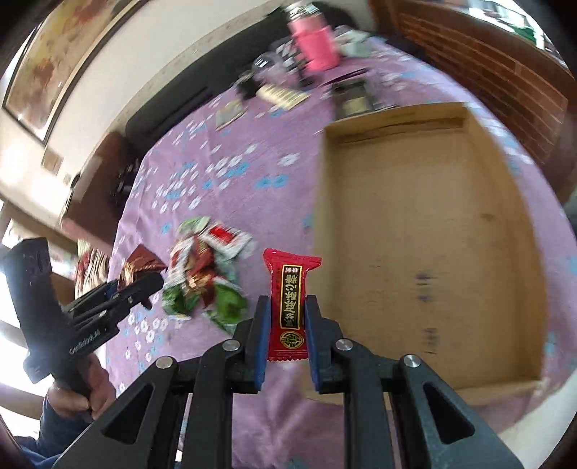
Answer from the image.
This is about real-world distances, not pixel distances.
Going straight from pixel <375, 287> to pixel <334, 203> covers 10.4cm.
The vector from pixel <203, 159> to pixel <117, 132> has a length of 177.5cm.
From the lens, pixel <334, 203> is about 24.2cm away.
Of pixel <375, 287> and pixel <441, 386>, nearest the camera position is pixel <441, 386>.
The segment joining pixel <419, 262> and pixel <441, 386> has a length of 15.2cm.
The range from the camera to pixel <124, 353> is 31.3cm.
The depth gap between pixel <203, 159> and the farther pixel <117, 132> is 90.1cm.
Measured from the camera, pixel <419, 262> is 17.7cm away.
